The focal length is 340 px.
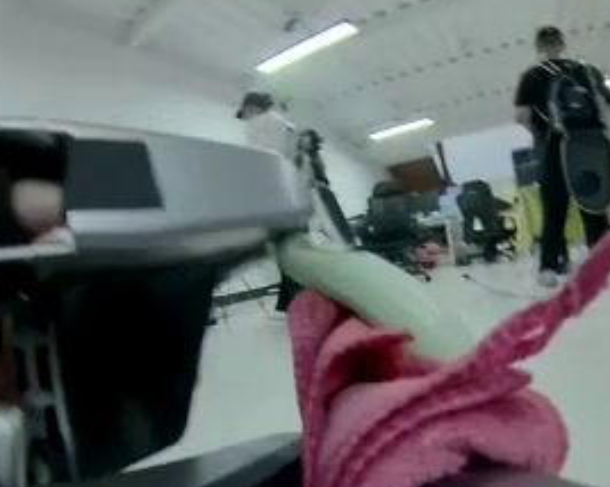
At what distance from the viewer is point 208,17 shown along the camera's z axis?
3.12 metres

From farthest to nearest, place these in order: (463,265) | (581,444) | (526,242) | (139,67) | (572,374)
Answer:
(463,265)
(139,67)
(526,242)
(572,374)
(581,444)

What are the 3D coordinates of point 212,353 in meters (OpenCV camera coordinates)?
(-0.463, 0.542, 1.638)

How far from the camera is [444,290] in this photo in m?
2.57

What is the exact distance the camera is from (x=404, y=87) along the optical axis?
510.4 cm

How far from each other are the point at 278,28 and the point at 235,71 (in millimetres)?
968

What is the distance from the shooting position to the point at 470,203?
13.778 ft

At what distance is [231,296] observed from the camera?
12.592 ft

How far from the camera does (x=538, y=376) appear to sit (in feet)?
2.50

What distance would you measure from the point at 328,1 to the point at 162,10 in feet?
5.20

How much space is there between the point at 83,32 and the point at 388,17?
3.06 meters

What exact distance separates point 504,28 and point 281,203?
16.233ft

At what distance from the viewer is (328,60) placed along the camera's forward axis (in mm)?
4212

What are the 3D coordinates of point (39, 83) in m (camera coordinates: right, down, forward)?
(-2.206, -1.339, 2.392)

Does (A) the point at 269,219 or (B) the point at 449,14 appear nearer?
(A) the point at 269,219

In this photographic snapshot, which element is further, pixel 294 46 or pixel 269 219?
pixel 294 46

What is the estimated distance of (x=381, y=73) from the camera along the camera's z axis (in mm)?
4647
